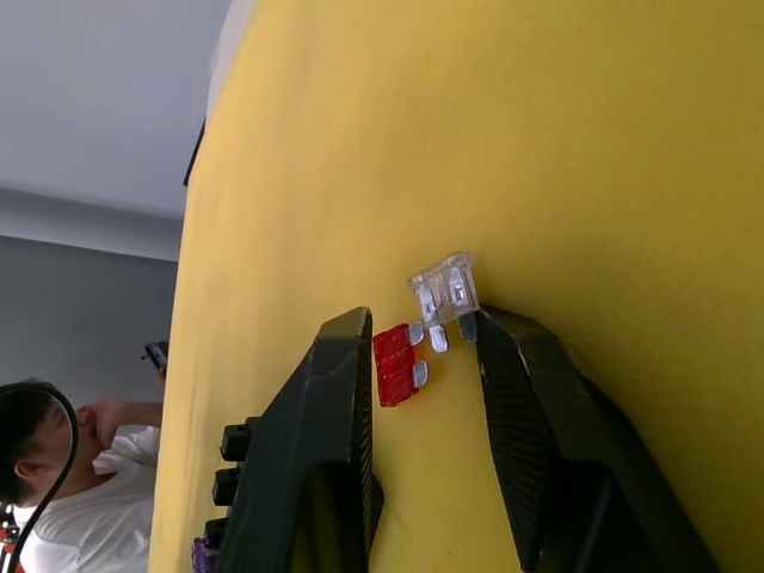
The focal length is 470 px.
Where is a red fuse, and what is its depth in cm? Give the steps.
Position in the image: (392, 365)
Opposite edges: (397, 325), (404, 400)
Apparent span = √((404 - 397)² + (400 - 325)²) = 75 px
Physical span ≈ 1.8 cm
Distance from the camera = focal length × physical span / apparent span = 470 × 1.8 / 75 = 11.3 cm
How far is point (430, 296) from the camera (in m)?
0.105
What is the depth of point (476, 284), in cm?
10.3
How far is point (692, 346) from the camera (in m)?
0.065
